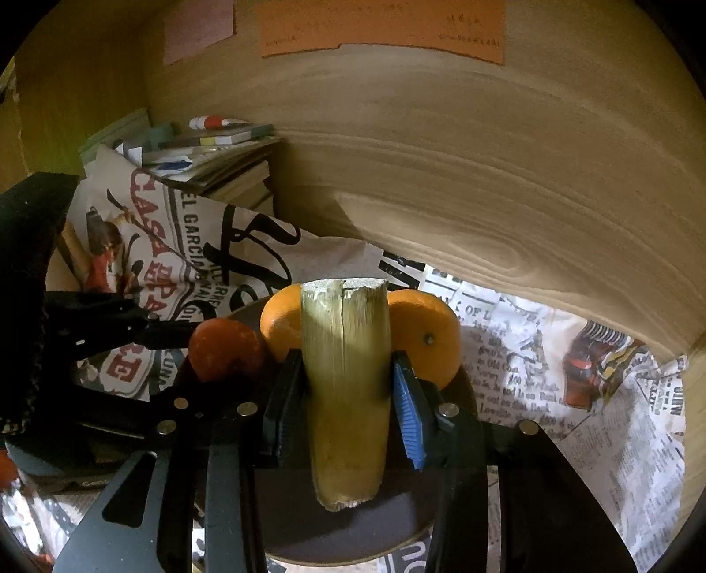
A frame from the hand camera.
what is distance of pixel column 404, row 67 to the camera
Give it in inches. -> 5
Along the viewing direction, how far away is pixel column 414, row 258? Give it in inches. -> 10
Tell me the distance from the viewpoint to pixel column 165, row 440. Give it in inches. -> 2
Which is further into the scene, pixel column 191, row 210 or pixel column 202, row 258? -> pixel column 202, row 258
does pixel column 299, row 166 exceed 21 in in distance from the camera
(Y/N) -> N
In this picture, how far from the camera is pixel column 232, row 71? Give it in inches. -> 8
